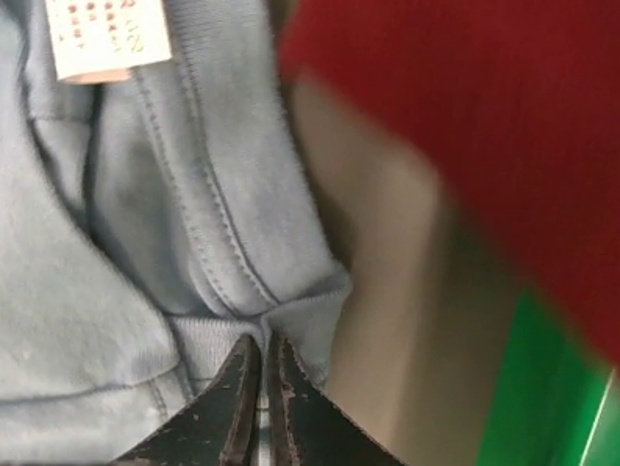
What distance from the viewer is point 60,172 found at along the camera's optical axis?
0.421 ft

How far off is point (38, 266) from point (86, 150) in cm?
2.8

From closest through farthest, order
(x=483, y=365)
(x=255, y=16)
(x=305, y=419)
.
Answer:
(x=305, y=419) < (x=255, y=16) < (x=483, y=365)

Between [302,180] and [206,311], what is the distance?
0.038 meters

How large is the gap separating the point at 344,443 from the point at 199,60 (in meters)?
0.080

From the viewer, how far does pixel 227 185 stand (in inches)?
5.08

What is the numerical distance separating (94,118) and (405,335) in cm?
8.7

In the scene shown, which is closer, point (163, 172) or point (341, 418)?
point (341, 418)

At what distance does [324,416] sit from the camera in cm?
9.2

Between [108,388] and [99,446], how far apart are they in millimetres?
17

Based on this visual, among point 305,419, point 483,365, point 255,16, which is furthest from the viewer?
point 483,365

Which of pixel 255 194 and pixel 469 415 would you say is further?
pixel 469 415

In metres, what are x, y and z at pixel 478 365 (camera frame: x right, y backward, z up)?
(0.042, -0.154, -0.033)

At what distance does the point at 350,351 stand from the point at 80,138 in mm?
80

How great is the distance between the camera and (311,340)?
14.2 cm

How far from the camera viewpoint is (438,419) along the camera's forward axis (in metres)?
0.159

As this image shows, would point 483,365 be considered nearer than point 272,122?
No

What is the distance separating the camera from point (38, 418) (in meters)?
0.148

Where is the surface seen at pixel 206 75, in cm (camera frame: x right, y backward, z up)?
(-2.1, -12.4, 3.2)

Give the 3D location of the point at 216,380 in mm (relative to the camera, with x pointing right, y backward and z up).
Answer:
(-17, -108, -27)

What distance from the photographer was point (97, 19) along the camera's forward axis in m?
0.117

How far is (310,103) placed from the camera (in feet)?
0.424

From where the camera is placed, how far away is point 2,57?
122 millimetres
